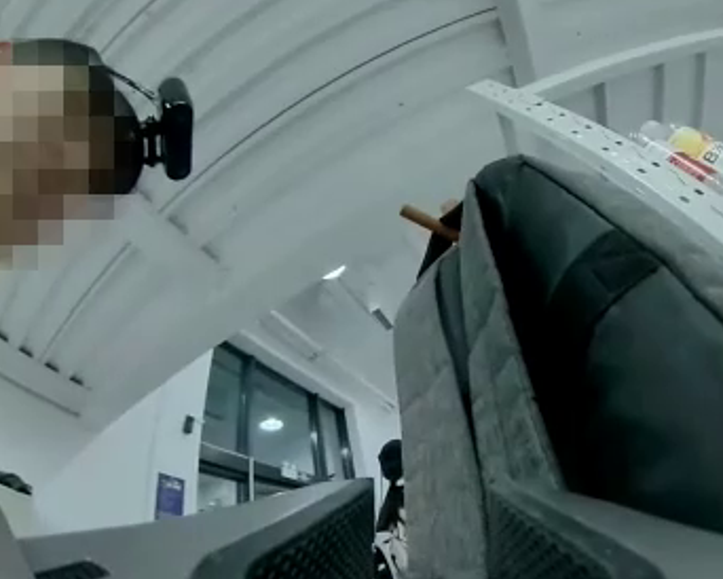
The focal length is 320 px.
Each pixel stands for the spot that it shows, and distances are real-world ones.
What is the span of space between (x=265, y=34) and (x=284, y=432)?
152.32 inches

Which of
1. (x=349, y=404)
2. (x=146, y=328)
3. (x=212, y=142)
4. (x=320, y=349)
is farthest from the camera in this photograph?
(x=349, y=404)

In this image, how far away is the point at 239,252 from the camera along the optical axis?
163.7 centimetres

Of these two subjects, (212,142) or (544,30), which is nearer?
(544,30)

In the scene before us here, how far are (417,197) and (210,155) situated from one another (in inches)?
38.26

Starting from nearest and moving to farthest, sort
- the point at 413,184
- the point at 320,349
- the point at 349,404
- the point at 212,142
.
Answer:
the point at 212,142 → the point at 413,184 → the point at 320,349 → the point at 349,404

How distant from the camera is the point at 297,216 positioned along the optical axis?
154.8 centimetres

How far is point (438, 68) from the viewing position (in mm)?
1167

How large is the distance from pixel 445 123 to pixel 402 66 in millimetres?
312

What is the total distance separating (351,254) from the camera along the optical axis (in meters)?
1.614

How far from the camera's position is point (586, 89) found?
0.423 meters

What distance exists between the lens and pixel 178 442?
2.463 m

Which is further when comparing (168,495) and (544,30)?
(168,495)

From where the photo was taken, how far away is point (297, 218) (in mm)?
1557

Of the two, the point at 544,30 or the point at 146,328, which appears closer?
the point at 544,30

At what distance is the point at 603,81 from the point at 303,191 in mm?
1270

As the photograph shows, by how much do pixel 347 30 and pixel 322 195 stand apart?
0.703 meters

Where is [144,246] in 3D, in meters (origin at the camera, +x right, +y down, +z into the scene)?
(-1.077, -0.219, 1.509)

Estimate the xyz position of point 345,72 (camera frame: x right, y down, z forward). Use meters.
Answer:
(-0.095, -0.860, 1.174)

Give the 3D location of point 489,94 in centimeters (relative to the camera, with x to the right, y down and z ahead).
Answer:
(20.5, -34.5, 48.0)

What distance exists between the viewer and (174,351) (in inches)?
73.07

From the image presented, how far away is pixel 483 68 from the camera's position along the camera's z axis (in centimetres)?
116.4

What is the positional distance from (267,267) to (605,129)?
150.7cm
